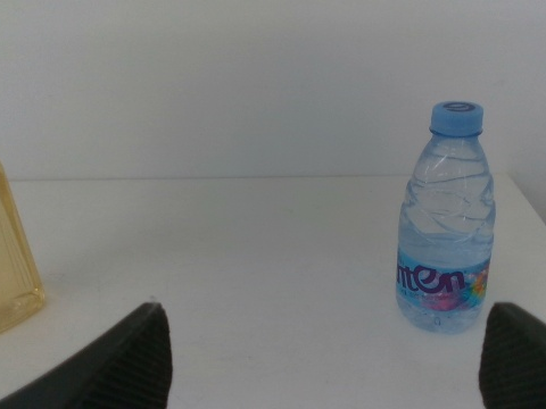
camera proximity the point at (506, 66) vs the point at (35, 184) = the point at (506, 66)
relative depth the point at (68, 73) wrt the point at (432, 286) = 258 millimeters
the point at (481, 369)/the point at (231, 140) farther from lens = the point at (231, 140)
distance the point at (231, 140) to the point at (35, 184) = 254 millimeters
the point at (249, 110) distance to camera = 612 millimeters
